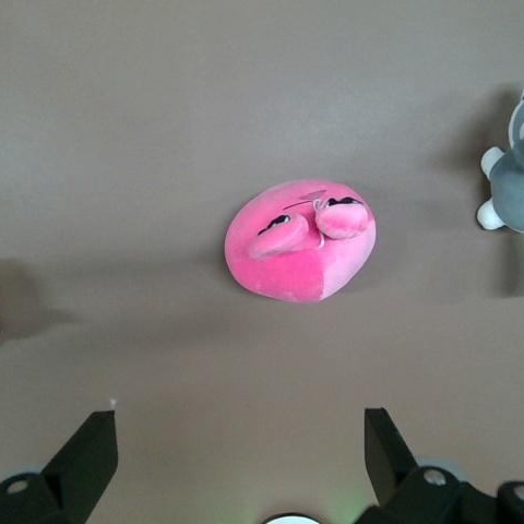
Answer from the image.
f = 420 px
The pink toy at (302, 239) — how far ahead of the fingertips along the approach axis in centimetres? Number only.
28.4
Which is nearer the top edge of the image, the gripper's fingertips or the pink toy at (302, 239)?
the pink toy at (302, 239)
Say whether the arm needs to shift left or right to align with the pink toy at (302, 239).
right
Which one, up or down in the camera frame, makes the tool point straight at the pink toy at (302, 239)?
up
